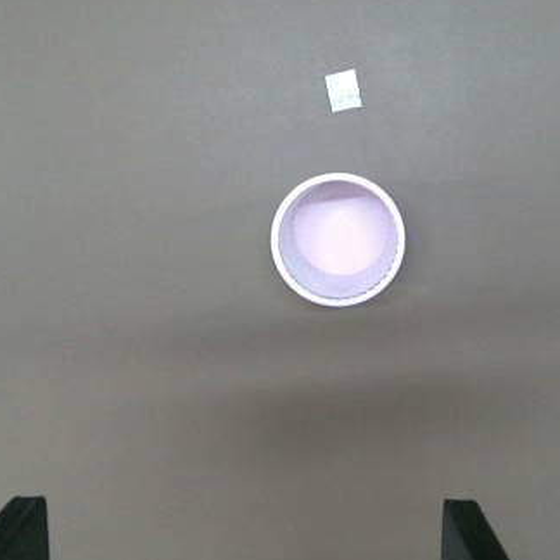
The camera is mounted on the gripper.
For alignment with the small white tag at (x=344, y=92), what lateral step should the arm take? Right: 5.3 centimetres.
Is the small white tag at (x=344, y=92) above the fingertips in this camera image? Yes.
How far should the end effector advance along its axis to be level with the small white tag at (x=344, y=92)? 37.4 centimetres.
